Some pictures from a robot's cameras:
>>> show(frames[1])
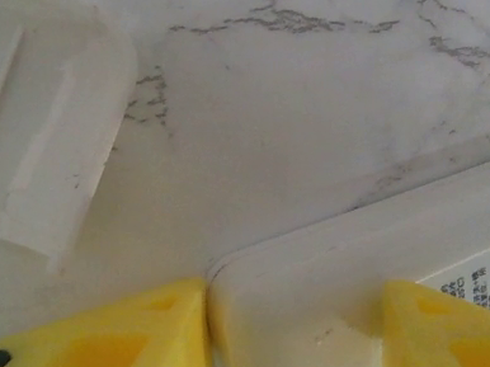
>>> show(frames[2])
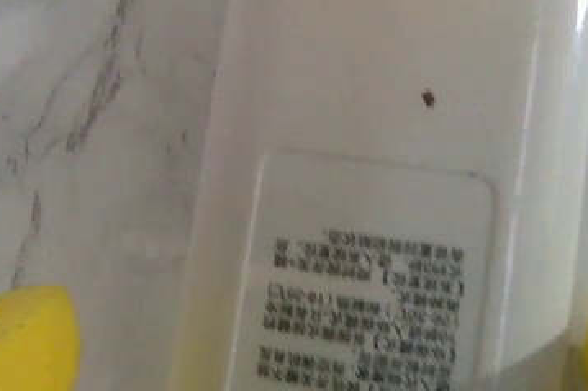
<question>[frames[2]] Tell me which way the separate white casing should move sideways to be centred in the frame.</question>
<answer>Left.</answer>
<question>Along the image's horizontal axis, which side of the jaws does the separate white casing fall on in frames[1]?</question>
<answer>Left.</answer>
